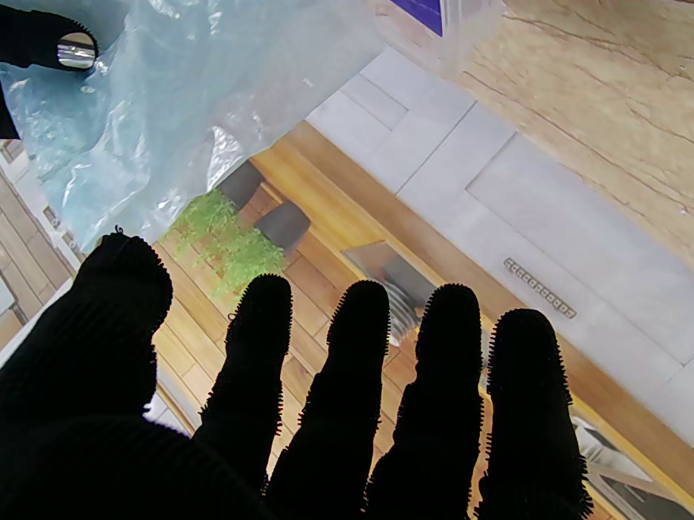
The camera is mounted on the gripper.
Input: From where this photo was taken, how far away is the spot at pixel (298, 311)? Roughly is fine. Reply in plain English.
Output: 44 centimeters or so.
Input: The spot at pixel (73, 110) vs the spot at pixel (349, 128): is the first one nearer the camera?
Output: yep
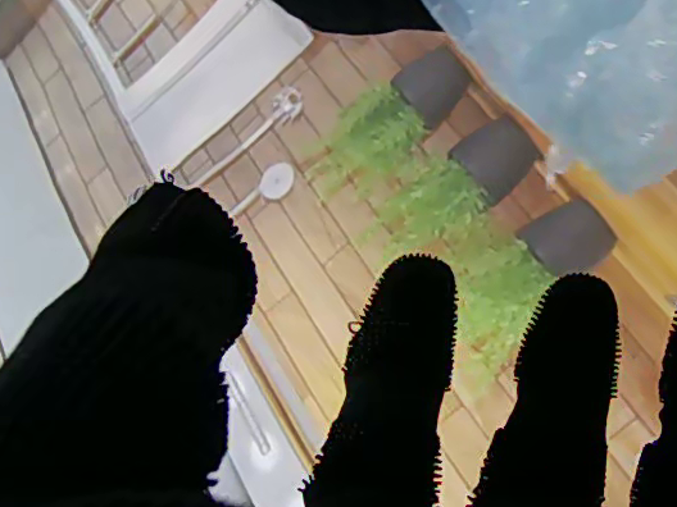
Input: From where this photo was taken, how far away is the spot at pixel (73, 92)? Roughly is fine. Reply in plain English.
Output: 73 centimeters or so.
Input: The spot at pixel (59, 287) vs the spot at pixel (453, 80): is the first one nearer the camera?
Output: nope
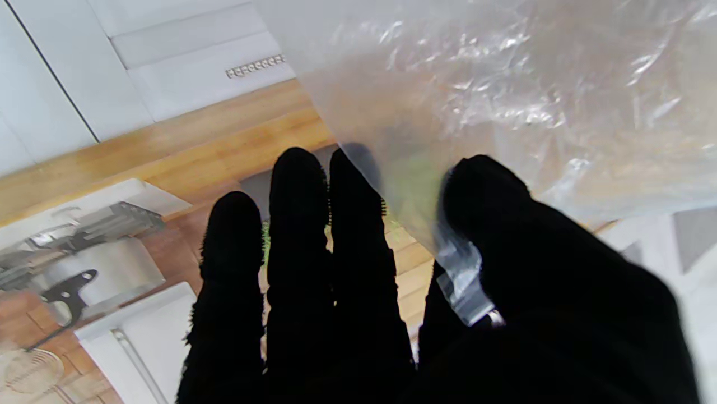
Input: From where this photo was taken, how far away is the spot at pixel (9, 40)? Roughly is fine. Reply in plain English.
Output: 23 centimeters or so.
